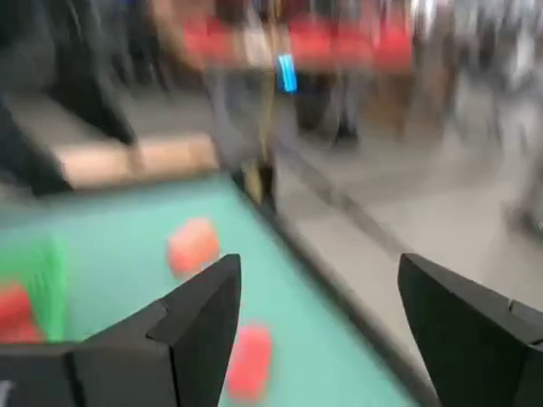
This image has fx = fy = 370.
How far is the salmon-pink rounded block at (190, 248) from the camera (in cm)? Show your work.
Real size ~ 7.1 cm
Edge pixels: (168, 264), (214, 232)
Apparent size = sqrt((214 - 168)**2 + (264 - 232)**2) = 56 px
Distance from the camera = focal length * real size / apparent size = 370 * 7.1 / 56 = 46.9 cm
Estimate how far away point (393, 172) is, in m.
2.868
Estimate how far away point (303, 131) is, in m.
3.232
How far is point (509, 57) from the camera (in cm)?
318.7
